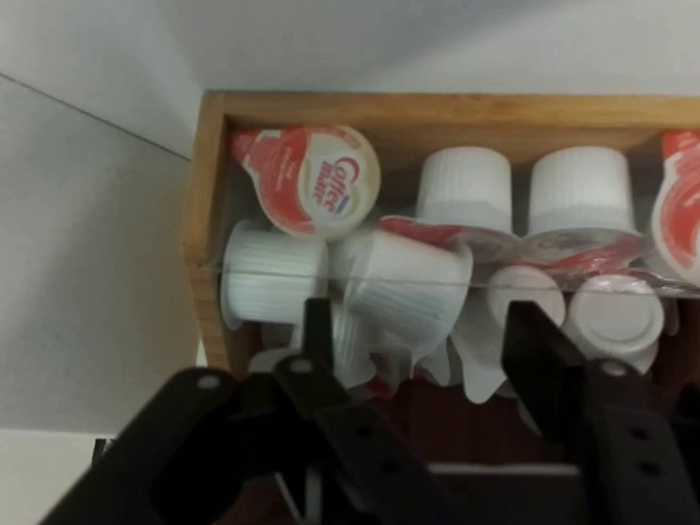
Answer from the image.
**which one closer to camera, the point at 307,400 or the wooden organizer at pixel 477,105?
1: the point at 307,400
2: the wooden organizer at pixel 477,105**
1: the point at 307,400

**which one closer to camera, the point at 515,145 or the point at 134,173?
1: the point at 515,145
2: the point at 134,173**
1: the point at 515,145

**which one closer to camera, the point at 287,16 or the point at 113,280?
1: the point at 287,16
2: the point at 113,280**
1: the point at 287,16

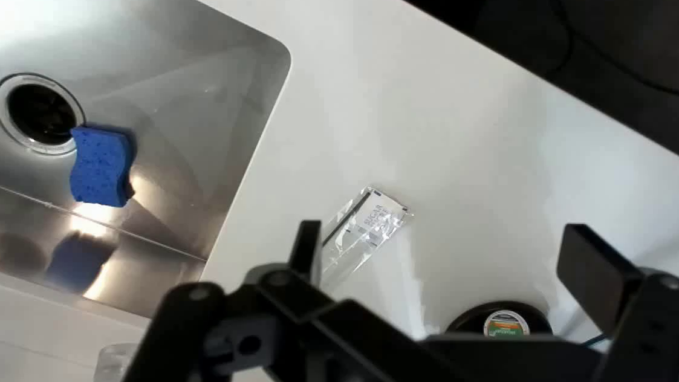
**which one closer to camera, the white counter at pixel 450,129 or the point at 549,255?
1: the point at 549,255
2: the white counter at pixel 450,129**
2: the white counter at pixel 450,129

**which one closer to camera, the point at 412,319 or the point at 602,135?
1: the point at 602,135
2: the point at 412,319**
1: the point at 602,135

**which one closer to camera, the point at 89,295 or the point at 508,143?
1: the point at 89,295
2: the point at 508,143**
2: the point at 508,143

